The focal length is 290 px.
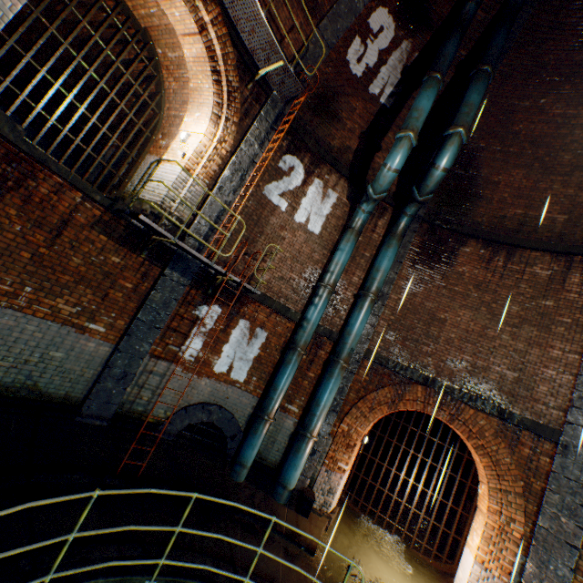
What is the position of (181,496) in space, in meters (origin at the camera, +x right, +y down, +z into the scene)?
(-2.37, 4.41, 6.29)

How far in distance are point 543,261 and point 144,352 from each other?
11.1 meters

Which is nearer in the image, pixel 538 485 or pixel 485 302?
pixel 538 485

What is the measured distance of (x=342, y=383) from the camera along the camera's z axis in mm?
8547

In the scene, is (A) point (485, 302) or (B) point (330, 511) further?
(A) point (485, 302)

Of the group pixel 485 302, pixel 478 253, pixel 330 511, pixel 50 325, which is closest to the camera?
pixel 50 325

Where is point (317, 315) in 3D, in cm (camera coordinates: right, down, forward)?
(75, 70, 842)

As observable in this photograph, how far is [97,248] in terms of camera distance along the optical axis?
19.5 feet

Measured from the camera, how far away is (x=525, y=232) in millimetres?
8953

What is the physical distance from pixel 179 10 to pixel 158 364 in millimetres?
7880

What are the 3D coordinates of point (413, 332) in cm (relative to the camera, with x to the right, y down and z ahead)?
(373, 124, 894)

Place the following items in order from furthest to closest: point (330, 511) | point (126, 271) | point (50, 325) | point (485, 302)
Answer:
1. point (485, 302)
2. point (330, 511)
3. point (126, 271)
4. point (50, 325)

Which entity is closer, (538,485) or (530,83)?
(538,485)

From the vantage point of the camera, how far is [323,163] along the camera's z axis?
9.38 m

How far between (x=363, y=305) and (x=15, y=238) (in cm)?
783

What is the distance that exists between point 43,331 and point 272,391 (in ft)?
17.2

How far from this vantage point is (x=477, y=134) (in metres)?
9.77

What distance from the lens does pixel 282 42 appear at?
7.95 meters

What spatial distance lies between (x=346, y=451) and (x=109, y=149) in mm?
12115

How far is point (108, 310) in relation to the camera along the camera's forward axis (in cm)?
639

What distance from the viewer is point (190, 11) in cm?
608

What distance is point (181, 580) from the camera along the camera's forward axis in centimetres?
442

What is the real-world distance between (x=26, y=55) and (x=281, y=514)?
11853mm
